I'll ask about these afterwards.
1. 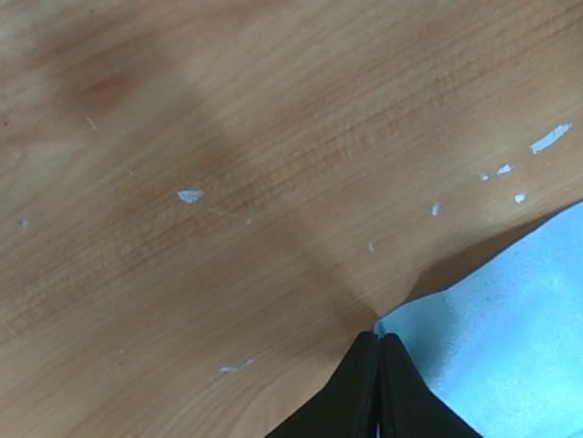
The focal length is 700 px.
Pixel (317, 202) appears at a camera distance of 0.133 metres.
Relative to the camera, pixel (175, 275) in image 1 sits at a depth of 0.136 metres.
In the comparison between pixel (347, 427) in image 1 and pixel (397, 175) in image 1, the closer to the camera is pixel (347, 427) in image 1.
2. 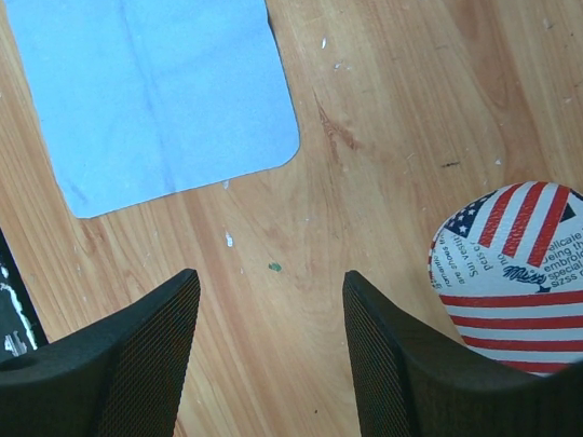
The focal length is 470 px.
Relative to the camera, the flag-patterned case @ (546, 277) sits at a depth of 0.145 metres.
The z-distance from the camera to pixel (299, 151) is 0.200 metres.
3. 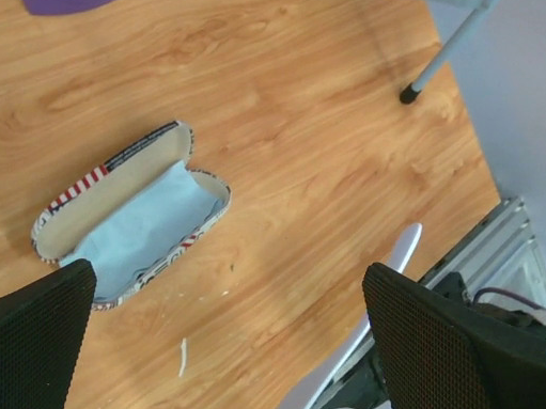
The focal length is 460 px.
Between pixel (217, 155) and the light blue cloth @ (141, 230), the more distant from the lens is pixel (217, 155).
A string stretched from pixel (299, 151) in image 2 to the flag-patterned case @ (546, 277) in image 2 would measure 0.105 metres.
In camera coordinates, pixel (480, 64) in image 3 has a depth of 0.716 metres.
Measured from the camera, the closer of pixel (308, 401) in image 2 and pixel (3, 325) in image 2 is pixel (308, 401) in image 2.
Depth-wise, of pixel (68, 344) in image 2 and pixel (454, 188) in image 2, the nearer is pixel (68, 344) in image 2.
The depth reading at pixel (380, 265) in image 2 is 0.199 metres.
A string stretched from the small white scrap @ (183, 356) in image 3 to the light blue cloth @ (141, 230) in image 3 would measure 0.123 metres.
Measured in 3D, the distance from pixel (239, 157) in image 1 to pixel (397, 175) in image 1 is 0.030 metres.
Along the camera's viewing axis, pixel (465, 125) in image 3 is 0.710 metres out.
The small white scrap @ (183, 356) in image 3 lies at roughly 0.413 metres from the camera.
